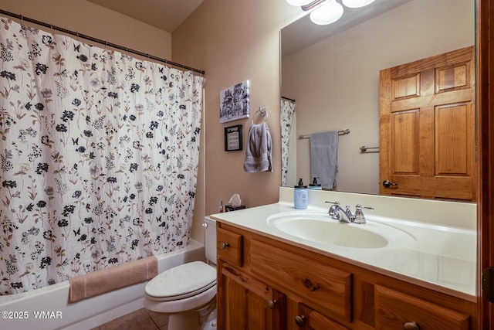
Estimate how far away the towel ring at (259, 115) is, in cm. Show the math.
Edge pixels: (259, 106), (259, 123)
Actual size ≈ 11.3 cm
Size in pixels = 123 − 106 = 17 px
Focal length ≈ 220 px
Distance from the camera = focal length × actual size / size in pixels = 220 × 11.3 / 17 = 146.2 cm
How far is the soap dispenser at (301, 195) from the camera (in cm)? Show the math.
Edge pixels: (301, 178), (300, 209)
Actual size ≈ 16.8 cm
Size in pixels = √((301 − 300)² + (209 − 178)²) = 31 px
Distance from the camera = focal length × actual size / size in pixels = 220 × 16.8 / 31 = 119.2 cm
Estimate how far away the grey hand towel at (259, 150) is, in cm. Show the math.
Edge pixels: (258, 123), (258, 172)
Actual size ≈ 31.6 cm
Size in pixels = 172 − 123 = 49 px
Distance from the camera = focal length × actual size / size in pixels = 220 × 31.6 / 49 = 141.9 cm
